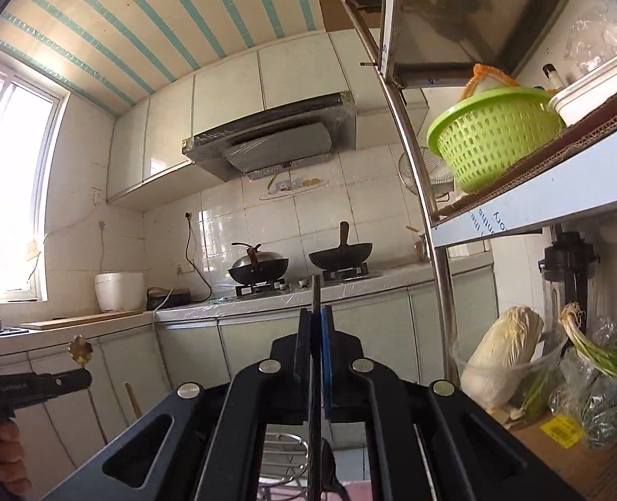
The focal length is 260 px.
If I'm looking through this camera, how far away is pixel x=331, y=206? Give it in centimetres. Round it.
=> Relative to the camera, pixel x=331, y=206 sits at a depth of 160 cm.
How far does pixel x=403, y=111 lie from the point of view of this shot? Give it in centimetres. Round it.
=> Along the camera's viewing axis, pixel x=403, y=111 is 51 cm out.
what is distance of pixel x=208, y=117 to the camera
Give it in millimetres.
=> Looking through the camera, pixel x=208, y=117 is about 1321 mm away.
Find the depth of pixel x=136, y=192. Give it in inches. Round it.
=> From where the picture was taken, pixel x=136, y=192 is about 57 in away.
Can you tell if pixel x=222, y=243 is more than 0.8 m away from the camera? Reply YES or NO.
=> YES
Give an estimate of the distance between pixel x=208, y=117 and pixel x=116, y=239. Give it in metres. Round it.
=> The 3D distance between pixel x=208, y=117 and pixel x=116, y=239 comes to 1.08 m.
